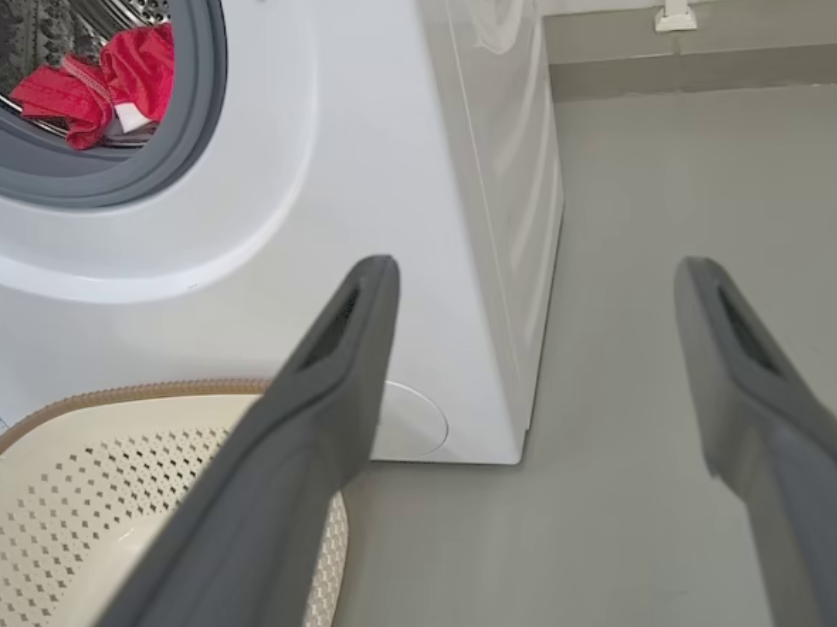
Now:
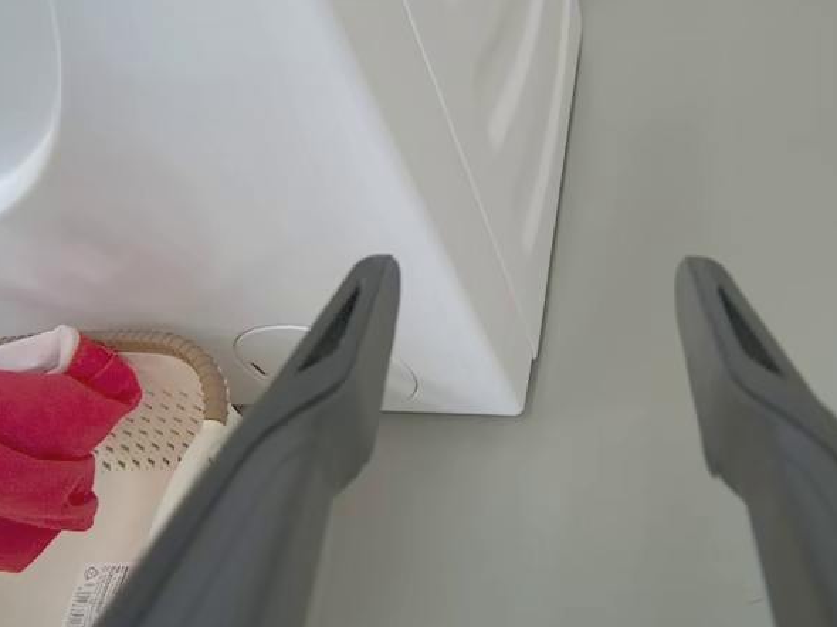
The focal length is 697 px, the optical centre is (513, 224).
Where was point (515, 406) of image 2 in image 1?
[515, 458]
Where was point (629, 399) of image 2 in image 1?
[596, 459]
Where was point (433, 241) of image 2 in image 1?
[482, 314]
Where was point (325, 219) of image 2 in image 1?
[418, 296]
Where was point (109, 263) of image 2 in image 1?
[259, 325]
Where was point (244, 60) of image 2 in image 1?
[400, 198]
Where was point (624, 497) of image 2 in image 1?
[593, 525]
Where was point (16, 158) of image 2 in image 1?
[221, 250]
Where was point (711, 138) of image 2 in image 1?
[659, 283]
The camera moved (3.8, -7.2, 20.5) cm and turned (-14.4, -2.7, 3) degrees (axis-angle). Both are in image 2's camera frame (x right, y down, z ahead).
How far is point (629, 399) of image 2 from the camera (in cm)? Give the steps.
Same point in image 1: (596, 459)
Lens distortion: small
With the camera's turn undone = (596, 459) rotated by (14.4, 2.7, -3) degrees = (632, 271)
Parallax in y = 271 - 399 = -128 px
Pixels from centre = 271 - 224 = 47 px
Depth = (focal length · move down - pixels from centre · move ahead) / parallax = (697 · (-7.2) - 47 · 20.5) / (-128) = (-5018.4 - 963.5) / (-128) = -5981.9 / (-128) = 46.7 cm
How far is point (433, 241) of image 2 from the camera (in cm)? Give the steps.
Same point in image 1: (482, 314)
Lens distortion: small
With the camera's turn undone = (482, 314) rotated by (14.4, 2.7, -3) degrees = (515, 139)
Parallax in y = 139 - 241 = -102 px
Pixels from centre = 139 - 224 = -85 px
Depth = (focal length · move down - pixels from centre · move ahead) / parallax = (697 · (-7.2) - (-85) · 20.5) / (-102) = (-5018.4 - (-1742.5)) / (-102) = -3275.9 / (-102) = 32.1 cm
